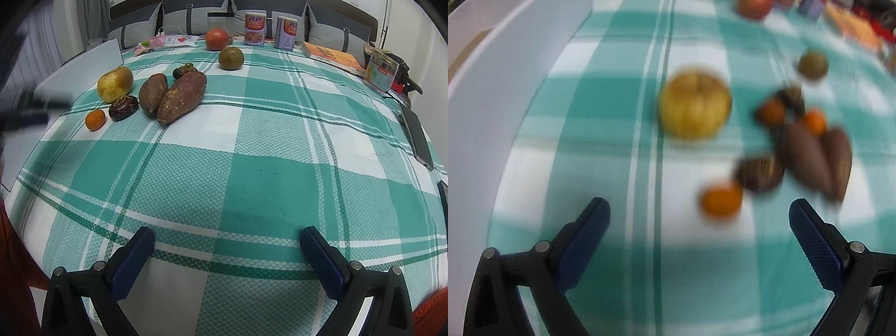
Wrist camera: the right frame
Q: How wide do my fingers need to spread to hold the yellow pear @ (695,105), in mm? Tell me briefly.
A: Measured across, the yellow pear @ (695,105) comes to 60 mm.
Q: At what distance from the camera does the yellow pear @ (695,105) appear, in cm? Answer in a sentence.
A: The yellow pear @ (695,105) lies at roughly 16.4 cm from the camera.
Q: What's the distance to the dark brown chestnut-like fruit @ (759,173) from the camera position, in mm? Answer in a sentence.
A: In this image, the depth of the dark brown chestnut-like fruit @ (759,173) is roughly 172 mm.
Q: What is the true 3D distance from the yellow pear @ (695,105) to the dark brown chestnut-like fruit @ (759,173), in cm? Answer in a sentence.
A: A straight line from the yellow pear @ (695,105) to the dark brown chestnut-like fruit @ (759,173) would be 7.5 cm long.
